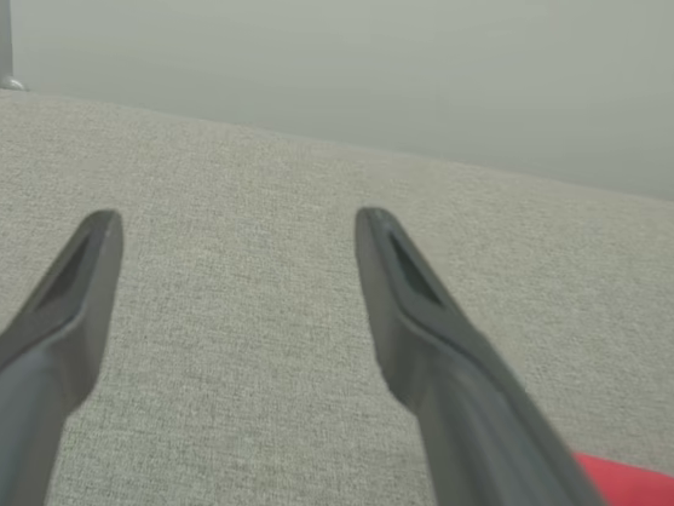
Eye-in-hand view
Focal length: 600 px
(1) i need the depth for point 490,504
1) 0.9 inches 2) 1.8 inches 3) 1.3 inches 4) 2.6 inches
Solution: 4
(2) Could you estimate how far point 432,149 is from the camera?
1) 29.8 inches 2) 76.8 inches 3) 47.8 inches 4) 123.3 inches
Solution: 1
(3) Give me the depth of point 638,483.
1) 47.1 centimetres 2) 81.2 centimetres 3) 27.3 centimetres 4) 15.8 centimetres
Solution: 3
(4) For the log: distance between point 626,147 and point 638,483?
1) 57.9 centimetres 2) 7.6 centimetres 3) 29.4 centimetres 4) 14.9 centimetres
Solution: 1
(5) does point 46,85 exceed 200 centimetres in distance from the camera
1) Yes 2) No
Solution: 2
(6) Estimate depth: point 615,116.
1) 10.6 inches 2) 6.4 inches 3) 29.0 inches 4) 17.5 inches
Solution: 3
